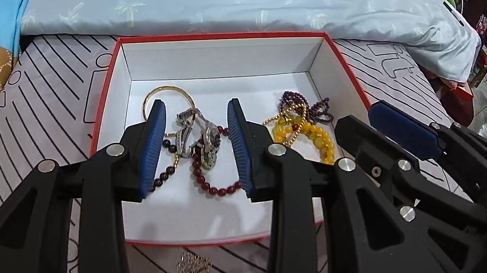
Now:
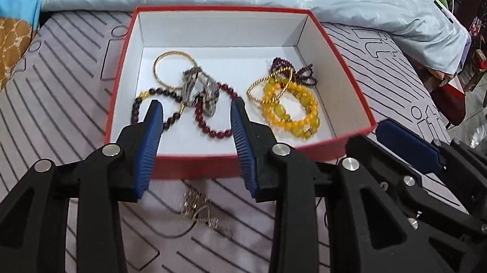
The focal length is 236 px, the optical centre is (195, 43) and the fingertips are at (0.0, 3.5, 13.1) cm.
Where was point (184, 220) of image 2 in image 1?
out of view
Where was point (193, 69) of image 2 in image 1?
[189, 110]
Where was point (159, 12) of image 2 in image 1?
[146, 43]
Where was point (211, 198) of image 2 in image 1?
[211, 261]
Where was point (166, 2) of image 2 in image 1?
[157, 25]
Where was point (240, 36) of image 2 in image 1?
[244, 64]
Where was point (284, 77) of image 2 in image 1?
[297, 115]
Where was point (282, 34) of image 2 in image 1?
[293, 60]
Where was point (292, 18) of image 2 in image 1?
[304, 43]
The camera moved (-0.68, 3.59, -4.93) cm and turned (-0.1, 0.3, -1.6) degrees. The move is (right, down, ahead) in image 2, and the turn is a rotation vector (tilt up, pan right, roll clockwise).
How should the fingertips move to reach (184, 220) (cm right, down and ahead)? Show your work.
Match in image 1: out of view, so can't triangulate
Estimated depth: about 15.9 cm
Right of the camera: about -0.9 cm
Down from the camera: about 15.0 cm
From the fingertips = (right, down, depth) - fingertips = (-0.9, 15.0, 15.9) - (0.0, 3.5, 13.1) = (-0.9, 11.5, 2.8) cm
Between the fingers? no
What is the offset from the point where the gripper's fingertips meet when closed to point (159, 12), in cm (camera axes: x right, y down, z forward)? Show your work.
Match in image 1: (146, 43)
Lens distortion: small
Without the rotation = (146, 43) rotated by (0.1, -0.3, 1.6) degrees = (145, 41)
Disparity in y = 41 - 12 = 29 px
Pixels from centre = 41 - 43 = -2 px
Depth = (focal length * move down - pixels from centre * move ahead) / disparity = (236 * 3.59 - (-2) * (-4.93)) / 29 = (847.24 - 9.86) / 29 = 837.38 / 29 = 28.9 cm
Right of the camera = (x - centre x) * depth / focal length = (159 - 195) * 28.9 / 236 = -4.4 cm
Down from the camera = (y - centre y) * depth / focal length = (12 - 43) * 28.9 / 236 = -3.8 cm
From the fingertips = (right, down, depth) - fingertips = (-4.4, -3.8, 28.9) - (0.0, 3.5, 13.1) = (-4.4, -7.3, 15.8) cm
Between the fingers? no
